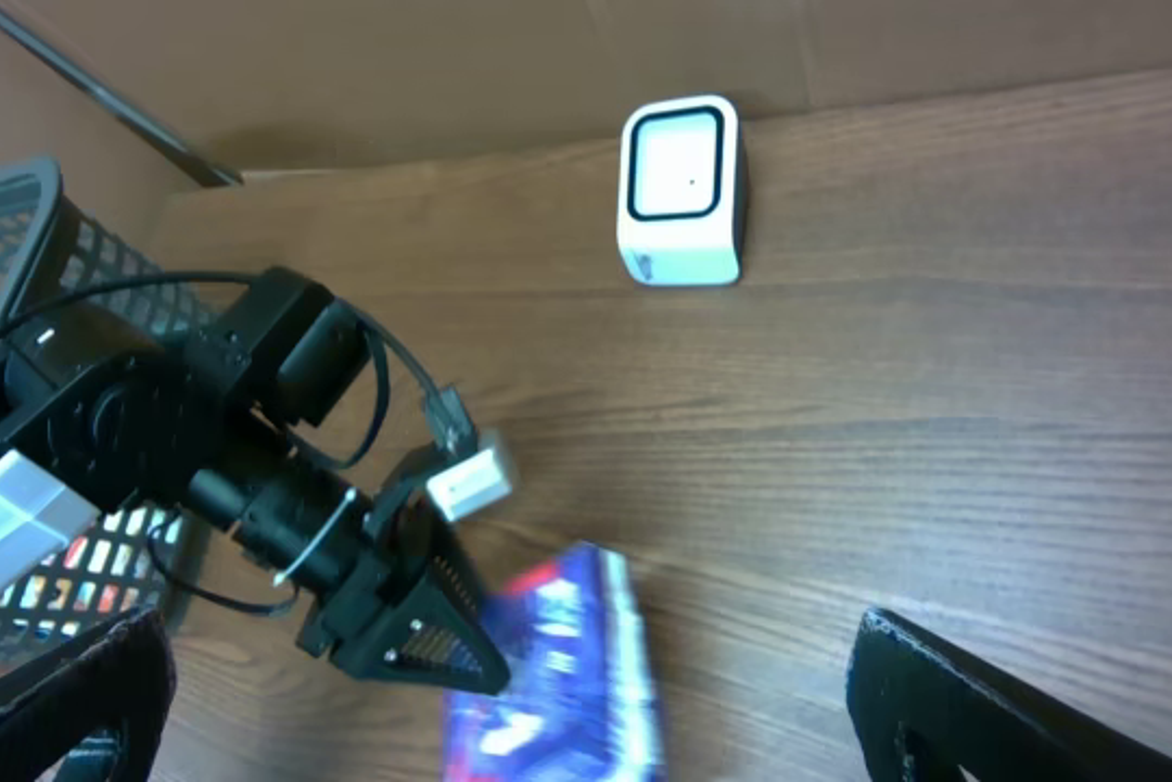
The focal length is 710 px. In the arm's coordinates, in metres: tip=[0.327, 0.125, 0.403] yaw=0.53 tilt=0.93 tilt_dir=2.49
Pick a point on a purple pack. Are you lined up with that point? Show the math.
Purple pack: at (567, 726)
Spot straight below the gripper: (806, 684)
Error right in the picture ≈ -0.116 m
Error up in the picture ≈ -0.024 m
Picture right, in the arm's axes = (cos(yaw), sin(yaw)) = (cos(0.53), sin(0.53)) = (0.863, 0.506)
Picture up, in the arm's axes = (-sin(yaw), cos(yaw)) = (-0.506, 0.863)
Move = error right * picture right + error up * picture up = -0.116 * (0.863, 0.506) + (-0.024) * (-0.506, 0.863) = (-0.088, -0.079) m
Goal = tip + move = (0.327, 0.125) + (-0.088, -0.079) = (0.239, 0.046) m
Length of the move = sqrt((-0.088)^2 + (-0.079)^2) = 0.118 m
Lined up (within 0.02 m)? 0.118 >= 0.02, so no
